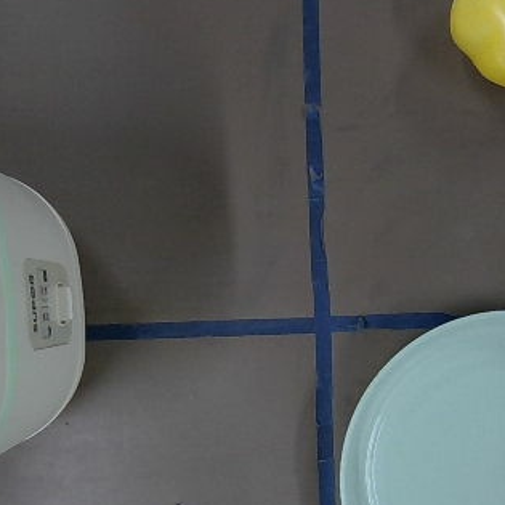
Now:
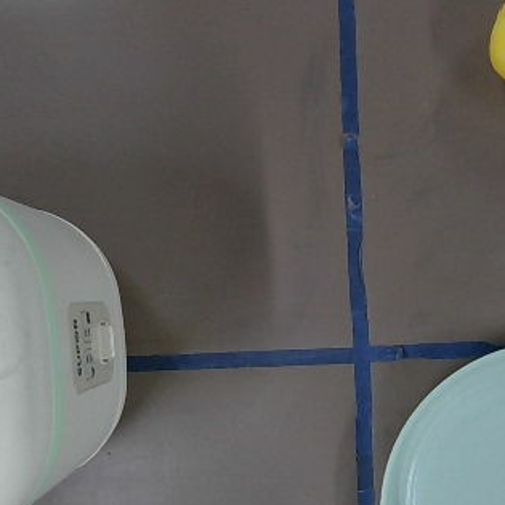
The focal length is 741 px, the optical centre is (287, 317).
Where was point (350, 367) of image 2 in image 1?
[311, 337]
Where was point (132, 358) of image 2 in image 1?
[91, 325]
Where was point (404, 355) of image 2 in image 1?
[365, 325]
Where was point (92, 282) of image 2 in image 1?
[49, 242]
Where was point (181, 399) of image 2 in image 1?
[141, 369]
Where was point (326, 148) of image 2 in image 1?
[288, 118]
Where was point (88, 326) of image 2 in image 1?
[45, 284]
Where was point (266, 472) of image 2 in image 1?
[227, 442]
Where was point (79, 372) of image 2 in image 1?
[35, 329]
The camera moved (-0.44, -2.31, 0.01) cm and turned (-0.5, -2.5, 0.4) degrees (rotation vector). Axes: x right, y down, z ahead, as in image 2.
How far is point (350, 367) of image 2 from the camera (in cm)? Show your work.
In image 1: (311, 337)
Lens distortion: small
With the camera's turn undone = (311, 337) rotated by (0.5, 2.5, -0.4) degrees = (344, 330)
Shift in y = 330 - 367 = -37 px
Pixels from centre = 330 - 317 = 13 px
Depth = (focal length * move down - pixels from centre * move ahead) / shift = (741 * (-2.31) - 13 * 0.01) / (-37) = (-1711.71 - 0.13) / (-37) = -1711.84 / (-37) = 46.3 cm
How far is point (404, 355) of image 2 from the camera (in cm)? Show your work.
In image 1: (365, 325)
Lens distortion: small
With the camera's turn undone = (365, 325) rotated by (0.5, 2.5, -0.4) degrees = (398, 318)
Shift in y = 318 - 355 = -37 px
Pixels from centre = 318 - 317 = 1 px
Depth = (focal length * move down - pixels from centre * move ahead) / shift = (741 * (-2.31) - 1 * 0.01) / (-37) = (-1711.71 - 0.01) / (-37) = -1711.72 / (-37) = 46.3 cm
